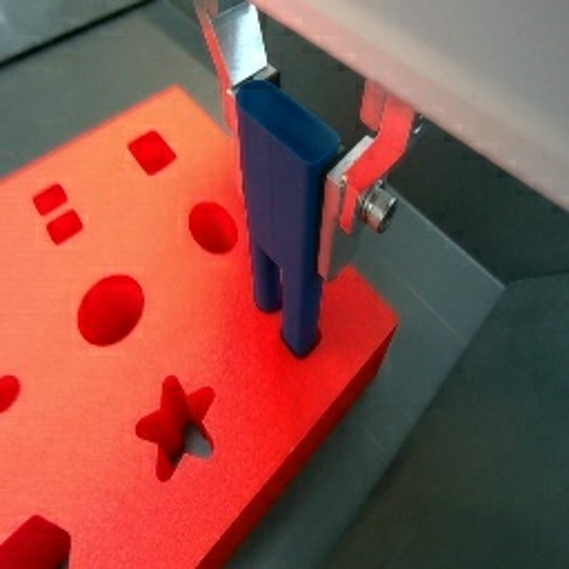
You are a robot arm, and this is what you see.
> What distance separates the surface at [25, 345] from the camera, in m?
It's roughly 0.178 meters from the lens.
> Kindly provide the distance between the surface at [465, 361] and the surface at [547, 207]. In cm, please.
Straight line: 9.1 centimeters.
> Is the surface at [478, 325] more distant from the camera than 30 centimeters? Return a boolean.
False
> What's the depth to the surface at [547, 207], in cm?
I'd say 22.2 centimeters.
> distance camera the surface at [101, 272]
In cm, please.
Approximately 19.9 centimeters.
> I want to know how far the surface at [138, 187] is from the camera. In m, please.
0.231 meters from the camera.
